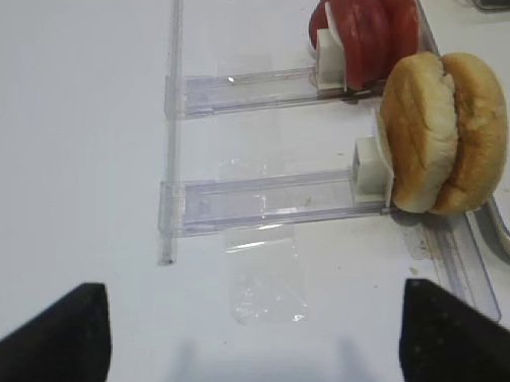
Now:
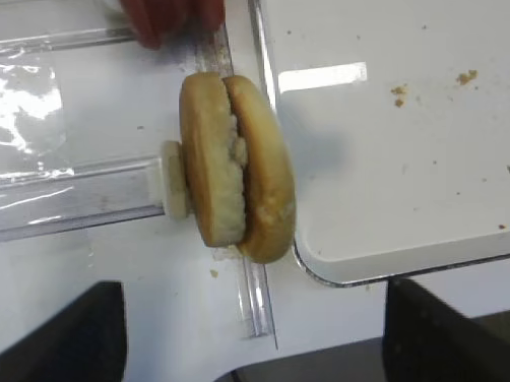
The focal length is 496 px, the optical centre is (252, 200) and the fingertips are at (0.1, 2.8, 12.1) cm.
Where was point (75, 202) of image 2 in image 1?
[285, 202]
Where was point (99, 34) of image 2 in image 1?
[311, 95]
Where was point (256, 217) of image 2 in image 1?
[467, 133]
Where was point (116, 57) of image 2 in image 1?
[323, 111]
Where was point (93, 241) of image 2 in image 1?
[298, 236]
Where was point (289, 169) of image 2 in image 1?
[497, 80]
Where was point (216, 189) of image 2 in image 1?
[430, 101]
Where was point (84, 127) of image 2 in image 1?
[295, 153]
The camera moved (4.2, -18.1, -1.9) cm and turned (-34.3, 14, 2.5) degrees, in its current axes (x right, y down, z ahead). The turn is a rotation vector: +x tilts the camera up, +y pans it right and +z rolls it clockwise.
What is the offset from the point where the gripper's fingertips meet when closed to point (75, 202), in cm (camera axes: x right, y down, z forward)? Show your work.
Match in image 1: (285, 202)
Lens distortion: small
Corrected for the turn = (285, 202) rotated by (34.3, -14, -2.5) degrees = (145, -139)
Disparity in y = -139 − 202 = -341 px
Pixels from centre = -139 − 200 = -339 px
Depth = (focal length × move down − pixels from centre × move ahead) ÷ disparity = (496 × (-18.1) − (-339) × (-1.9)) ÷ (-341) = (-8977.6 − 644.1) ÷ (-341) = -9621.7 ÷ (-341) = 28.2 cm
Right of the camera = (x − centre x) × depth ÷ focal length = (75 − 252) × 28.2 ÷ 496 = -10.1 cm
Down from the camera = (y − centre y) × depth ÷ focal length = (202 − 200) × 28.2 ÷ 496 = 0.1 cm
Offset = (right, down, depth) − fingertips = (-10.1, 0.1, 28.2) − (0.1, 2.8, 12.1) = (-10.2, -2.7, 16.1) cm
If I closed now, would that point be between the fingertips? no
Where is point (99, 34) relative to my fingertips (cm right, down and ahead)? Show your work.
Match in image 1: (311, 95)
Lens distortion: small
Corrected for the turn = (311, 95) rotated by (34.3, -14, -2.5) degrees = (169, -321)
Disparity in y = -321 − 34 = -355 px
Pixels from centre = -321 − 200 = -521 px
Depth = (focal length × move down − pixels from centre × move ahead) ÷ disparity = (496 × (-18.1) − (-521) × (-1.9)) ÷ (-355) = (-8977.6 − 989.9) ÷ (-355) = -9967.5 ÷ (-355) = 28.1 cm
Right of the camera = (x − centre x) × depth ÷ focal length = (99 − 252) × 28.1 ÷ 496 = -8.7 cm
Down from the camera = (y − centre y) × depth ÷ focal length = (34 − 200) × 28.1 ÷ 496 = -9.4 cm
Offset = (right, down, depth) − fingertips = (-8.7, -9.4, 28.1) − (0.1, 2.8, 12.1) = (-8.8, -12.2, 16.0) cm
If I closed now, would that point be between the fingertips? no
